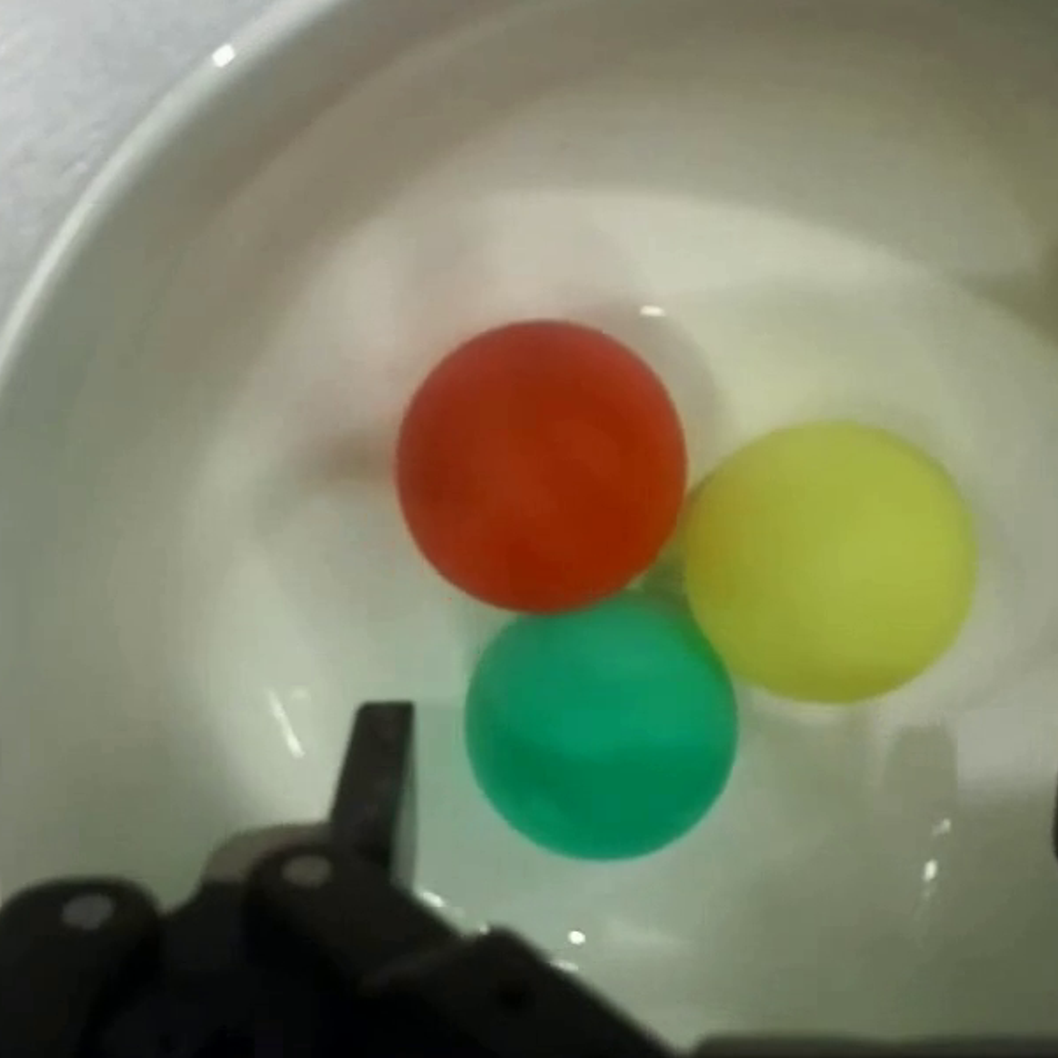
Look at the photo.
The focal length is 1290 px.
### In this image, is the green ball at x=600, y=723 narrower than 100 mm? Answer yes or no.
yes

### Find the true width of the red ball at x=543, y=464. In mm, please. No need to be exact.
42

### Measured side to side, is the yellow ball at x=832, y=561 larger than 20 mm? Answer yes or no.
yes

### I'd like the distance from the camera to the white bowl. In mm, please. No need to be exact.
153

